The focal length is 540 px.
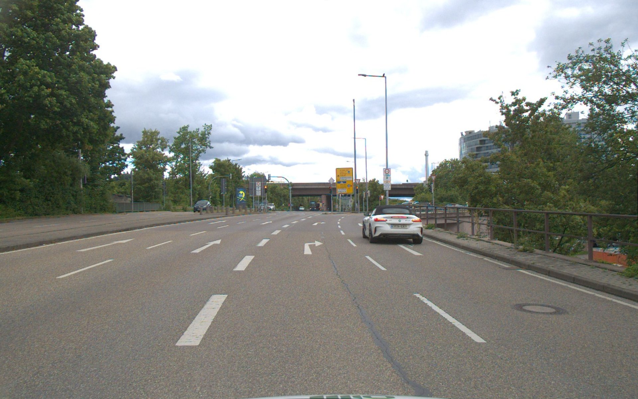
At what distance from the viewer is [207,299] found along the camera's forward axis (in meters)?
8.20

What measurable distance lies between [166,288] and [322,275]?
10.4ft

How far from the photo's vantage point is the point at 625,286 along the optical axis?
29.5 ft

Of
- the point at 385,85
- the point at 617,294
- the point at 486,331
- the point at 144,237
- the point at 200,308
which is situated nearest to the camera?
the point at 486,331

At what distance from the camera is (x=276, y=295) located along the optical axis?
28.0 feet

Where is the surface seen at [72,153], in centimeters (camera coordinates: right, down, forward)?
(-2236, -365, 4763)

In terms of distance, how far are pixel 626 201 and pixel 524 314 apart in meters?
7.96

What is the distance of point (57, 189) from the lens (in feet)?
133

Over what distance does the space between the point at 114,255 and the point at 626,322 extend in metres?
12.0

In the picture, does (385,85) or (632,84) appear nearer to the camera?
(632,84)

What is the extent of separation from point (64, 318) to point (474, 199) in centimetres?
1819

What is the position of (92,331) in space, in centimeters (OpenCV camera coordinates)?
(-269, 149, 622)

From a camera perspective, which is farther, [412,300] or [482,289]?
[482,289]

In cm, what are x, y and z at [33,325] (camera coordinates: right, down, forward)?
(-351, 148, 648)

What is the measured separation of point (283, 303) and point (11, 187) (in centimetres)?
3298

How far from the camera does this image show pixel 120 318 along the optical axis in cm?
688

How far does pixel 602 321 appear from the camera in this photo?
695cm

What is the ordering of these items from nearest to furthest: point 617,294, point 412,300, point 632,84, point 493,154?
point 412,300, point 617,294, point 632,84, point 493,154

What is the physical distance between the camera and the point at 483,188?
20.7 meters

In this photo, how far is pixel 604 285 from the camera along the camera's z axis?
369 inches

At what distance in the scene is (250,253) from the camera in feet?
49.3

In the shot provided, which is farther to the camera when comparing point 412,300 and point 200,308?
point 412,300

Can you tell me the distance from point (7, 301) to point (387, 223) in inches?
477
